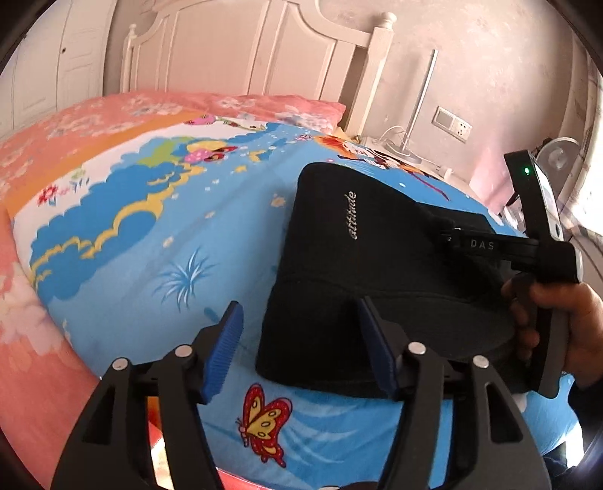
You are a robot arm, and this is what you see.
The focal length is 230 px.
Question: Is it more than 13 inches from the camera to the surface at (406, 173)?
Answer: Yep

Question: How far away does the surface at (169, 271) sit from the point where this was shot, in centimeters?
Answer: 16 centimeters

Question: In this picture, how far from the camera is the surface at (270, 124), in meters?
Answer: 0.55 meters

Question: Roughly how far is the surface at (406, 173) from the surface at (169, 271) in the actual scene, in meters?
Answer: 0.49 meters

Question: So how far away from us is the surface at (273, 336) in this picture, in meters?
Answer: 0.11 meters

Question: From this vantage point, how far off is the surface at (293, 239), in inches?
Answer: 7 inches

